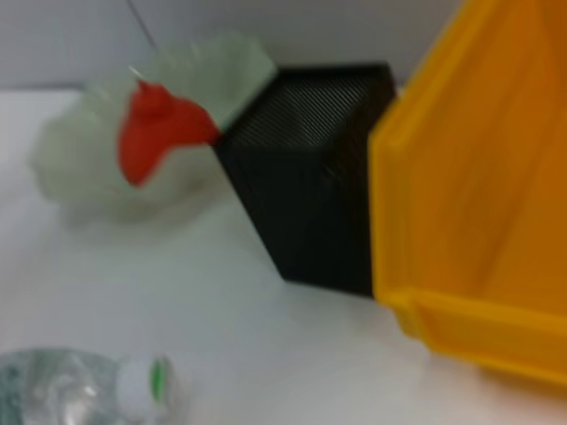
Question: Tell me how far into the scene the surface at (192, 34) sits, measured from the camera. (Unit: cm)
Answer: 61 cm

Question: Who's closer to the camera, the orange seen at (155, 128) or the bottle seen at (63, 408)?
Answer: the bottle

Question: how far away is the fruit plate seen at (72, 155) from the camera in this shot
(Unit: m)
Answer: 0.55 m

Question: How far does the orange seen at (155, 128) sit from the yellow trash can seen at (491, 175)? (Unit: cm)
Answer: 25 cm

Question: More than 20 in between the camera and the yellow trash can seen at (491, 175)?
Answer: no

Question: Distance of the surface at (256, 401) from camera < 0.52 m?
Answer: yes

